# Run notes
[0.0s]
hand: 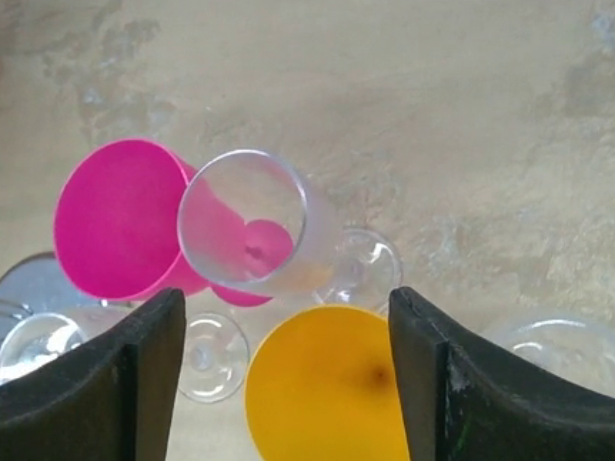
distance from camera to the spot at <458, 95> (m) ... 0.41
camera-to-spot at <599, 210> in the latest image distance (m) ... 0.37
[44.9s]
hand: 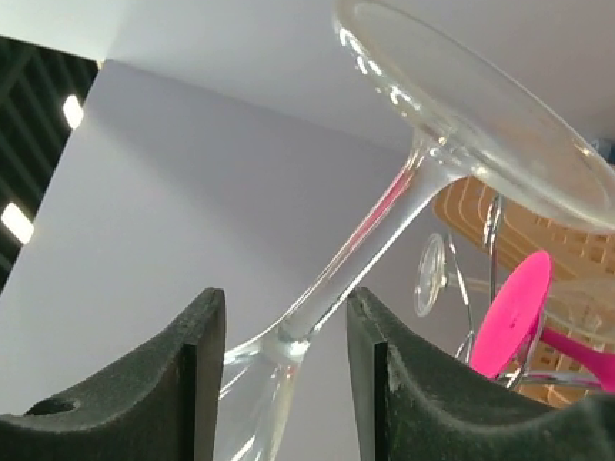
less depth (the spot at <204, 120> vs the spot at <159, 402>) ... spot at <159, 402>
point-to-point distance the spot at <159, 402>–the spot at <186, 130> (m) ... 0.99
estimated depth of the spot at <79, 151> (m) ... 1.00
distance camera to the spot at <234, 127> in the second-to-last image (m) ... 0.46
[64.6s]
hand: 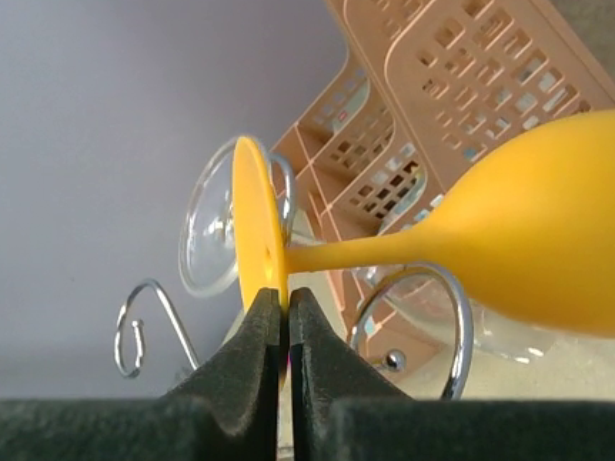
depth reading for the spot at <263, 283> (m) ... 0.17
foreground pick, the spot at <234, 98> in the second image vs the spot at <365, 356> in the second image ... spot at <365, 356> in the second image
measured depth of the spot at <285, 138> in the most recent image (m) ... 0.71
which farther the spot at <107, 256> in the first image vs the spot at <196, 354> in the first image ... spot at <196, 354> in the first image
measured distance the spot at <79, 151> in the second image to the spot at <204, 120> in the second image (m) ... 0.23
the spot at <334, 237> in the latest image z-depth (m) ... 0.62
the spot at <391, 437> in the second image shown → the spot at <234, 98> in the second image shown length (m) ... 1.02
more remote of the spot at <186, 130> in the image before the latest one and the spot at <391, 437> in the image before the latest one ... spot at <186, 130> in the image before the latest one
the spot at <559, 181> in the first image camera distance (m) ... 0.38
